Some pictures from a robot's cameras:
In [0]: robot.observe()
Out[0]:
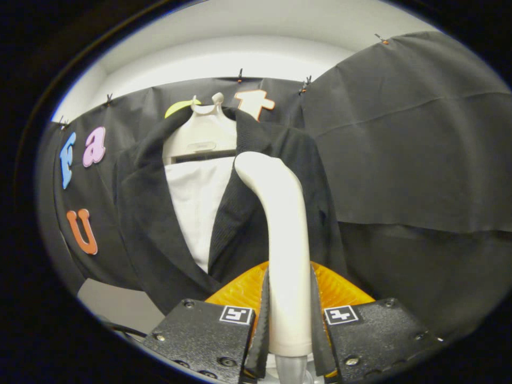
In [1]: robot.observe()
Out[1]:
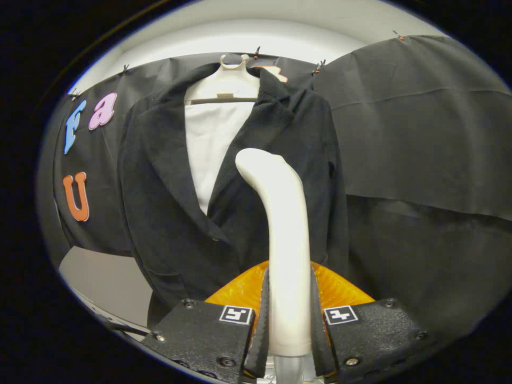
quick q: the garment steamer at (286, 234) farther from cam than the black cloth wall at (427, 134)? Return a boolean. false
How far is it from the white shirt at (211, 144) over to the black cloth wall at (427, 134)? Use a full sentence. From the white shirt at (211, 144) to the black cloth wall at (427, 134) it is 51.3 centimeters.
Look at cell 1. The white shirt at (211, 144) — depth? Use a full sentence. The distance from the camera to the white shirt at (211, 144) is 24.2 centimeters.
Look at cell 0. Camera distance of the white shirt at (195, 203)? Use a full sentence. The white shirt at (195, 203) sits 24.9 centimeters from the camera.
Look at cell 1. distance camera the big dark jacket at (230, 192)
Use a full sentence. From the lens, the big dark jacket at (230, 192) is about 24.1 centimeters away.
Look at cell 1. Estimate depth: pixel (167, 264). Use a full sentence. The depth at pixel (167, 264) is 23.4 centimeters.
